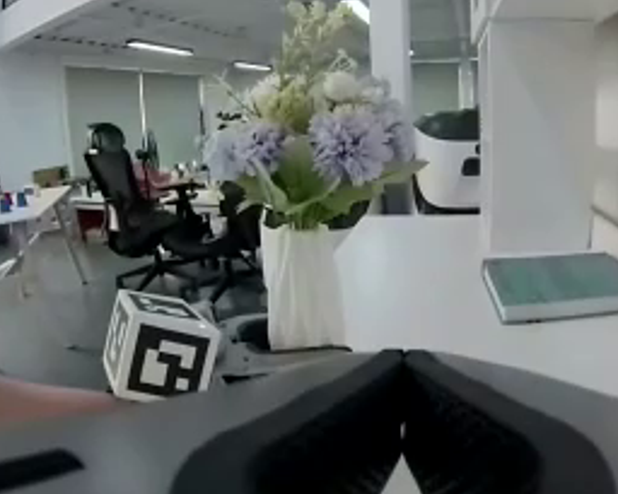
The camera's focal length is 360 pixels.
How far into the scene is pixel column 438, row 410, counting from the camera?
8.9 cm

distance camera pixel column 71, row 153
437.1 cm

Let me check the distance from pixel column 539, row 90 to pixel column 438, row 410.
71.8 cm

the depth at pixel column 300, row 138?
25.0 cm

